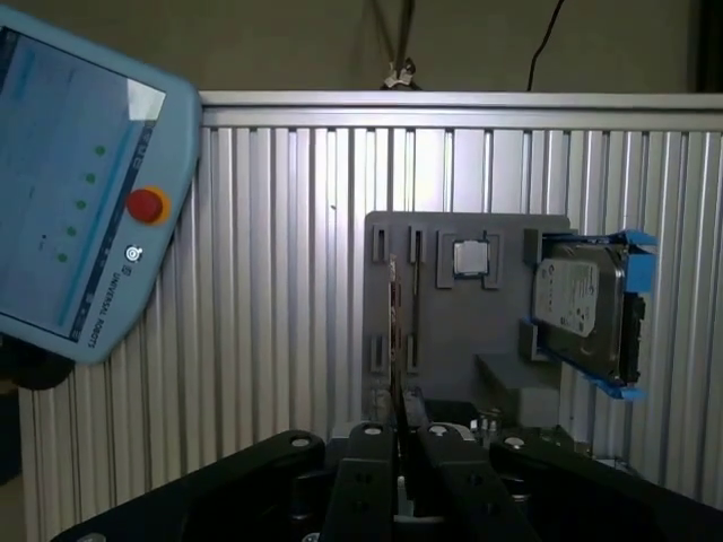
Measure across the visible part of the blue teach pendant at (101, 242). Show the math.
Actual span ~ 29.7 cm
Edges: (101, 46), (101, 359)
Span in the image = 359 - 46 = 313 px
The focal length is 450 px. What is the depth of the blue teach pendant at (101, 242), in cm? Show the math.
Depth = focal length * actual span / span in the image = 450 * 29.7 / 313 = 42.7 cm
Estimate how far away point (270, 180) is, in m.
0.455
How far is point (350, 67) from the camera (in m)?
1.162
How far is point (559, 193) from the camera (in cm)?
45.2
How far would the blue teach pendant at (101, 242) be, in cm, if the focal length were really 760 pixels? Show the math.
Depth = focal length * actual span / span in the image = 760 * 29.7 / 313 = 72.1 cm
